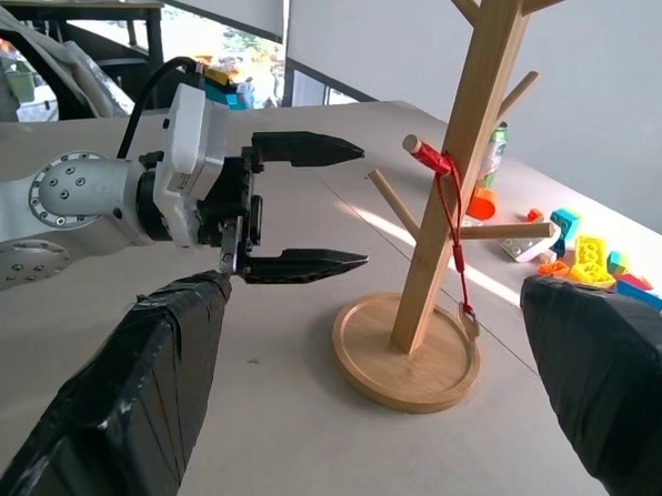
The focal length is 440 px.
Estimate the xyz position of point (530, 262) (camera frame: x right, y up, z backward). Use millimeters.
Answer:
(240, -17, -527)

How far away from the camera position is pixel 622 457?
0.068 metres

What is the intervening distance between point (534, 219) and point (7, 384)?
601mm

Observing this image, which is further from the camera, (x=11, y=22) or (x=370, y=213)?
(x=11, y=22)

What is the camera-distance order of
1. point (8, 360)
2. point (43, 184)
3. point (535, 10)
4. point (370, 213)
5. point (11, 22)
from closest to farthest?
1. point (535, 10)
2. point (43, 184)
3. point (8, 360)
4. point (370, 213)
5. point (11, 22)

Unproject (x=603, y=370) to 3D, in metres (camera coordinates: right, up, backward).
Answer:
(0.045, -0.020, -0.072)

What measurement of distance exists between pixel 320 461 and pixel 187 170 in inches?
8.17

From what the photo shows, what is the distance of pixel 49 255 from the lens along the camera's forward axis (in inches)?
10.88

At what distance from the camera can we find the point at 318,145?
306 millimetres

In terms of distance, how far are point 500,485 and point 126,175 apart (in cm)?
32.0

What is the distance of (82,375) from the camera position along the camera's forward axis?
0.063 m

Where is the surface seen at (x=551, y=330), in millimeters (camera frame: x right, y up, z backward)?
(45, -17, -89)

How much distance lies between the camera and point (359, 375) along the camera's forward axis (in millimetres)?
341

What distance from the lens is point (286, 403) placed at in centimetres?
32.5

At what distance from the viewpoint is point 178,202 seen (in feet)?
0.792

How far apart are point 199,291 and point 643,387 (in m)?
0.076

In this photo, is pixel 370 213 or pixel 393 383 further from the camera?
pixel 370 213

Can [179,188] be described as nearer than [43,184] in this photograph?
Yes

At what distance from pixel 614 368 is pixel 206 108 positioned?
21.2cm

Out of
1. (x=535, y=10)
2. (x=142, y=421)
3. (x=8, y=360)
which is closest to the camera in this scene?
(x=142, y=421)

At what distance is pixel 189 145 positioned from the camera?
0.214 meters

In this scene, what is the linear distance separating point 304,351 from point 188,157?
0.684 ft

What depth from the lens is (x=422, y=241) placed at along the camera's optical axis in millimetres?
321
